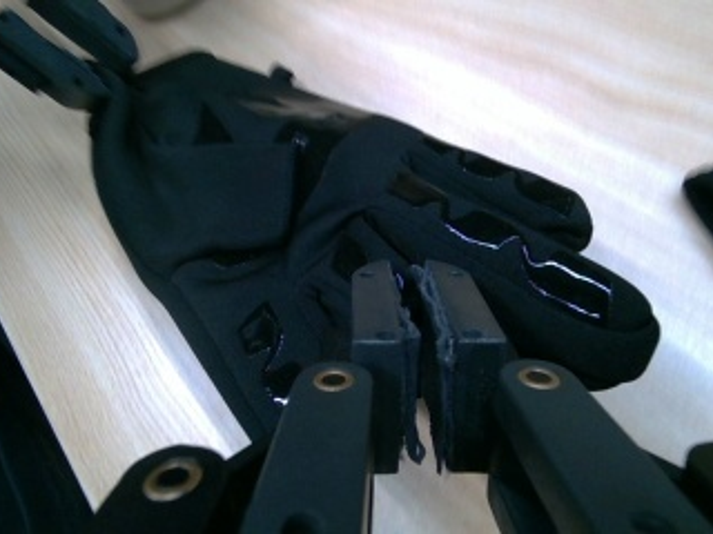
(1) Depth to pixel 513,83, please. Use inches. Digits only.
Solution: 7.3
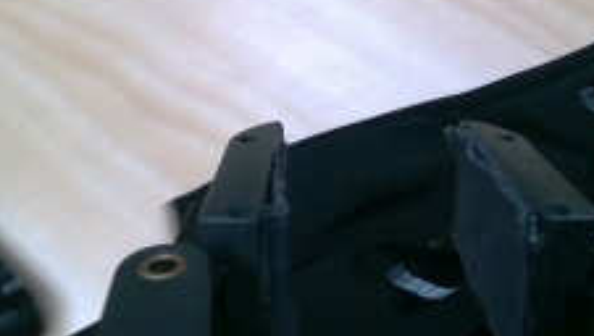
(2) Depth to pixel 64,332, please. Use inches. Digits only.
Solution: 7.3
